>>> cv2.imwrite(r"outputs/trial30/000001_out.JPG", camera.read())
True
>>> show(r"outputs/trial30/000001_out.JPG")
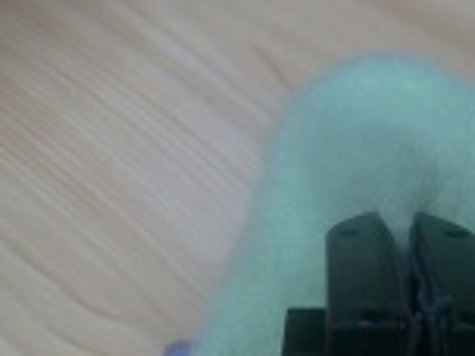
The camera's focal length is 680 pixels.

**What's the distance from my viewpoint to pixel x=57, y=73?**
About 23.6 centimetres.

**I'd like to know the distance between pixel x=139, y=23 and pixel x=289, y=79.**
About 5.8 centimetres.

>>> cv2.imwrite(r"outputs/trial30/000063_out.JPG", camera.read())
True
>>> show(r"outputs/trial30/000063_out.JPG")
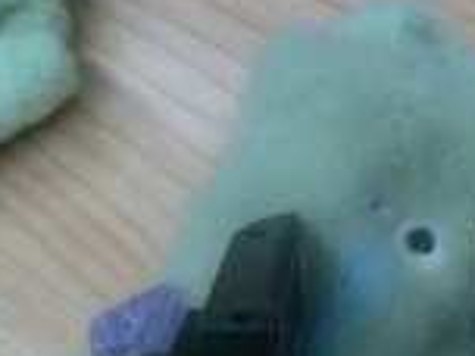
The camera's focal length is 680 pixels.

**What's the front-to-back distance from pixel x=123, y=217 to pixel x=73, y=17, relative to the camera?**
About 2.9 centimetres.

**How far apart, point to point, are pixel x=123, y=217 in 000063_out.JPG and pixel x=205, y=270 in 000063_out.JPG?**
About 4.3 centimetres.

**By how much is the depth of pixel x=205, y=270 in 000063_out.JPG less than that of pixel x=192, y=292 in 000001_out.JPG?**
8.8 centimetres.

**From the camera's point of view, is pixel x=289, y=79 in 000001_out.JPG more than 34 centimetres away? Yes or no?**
No.

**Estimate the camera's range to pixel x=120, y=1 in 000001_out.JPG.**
About 25.1 centimetres.

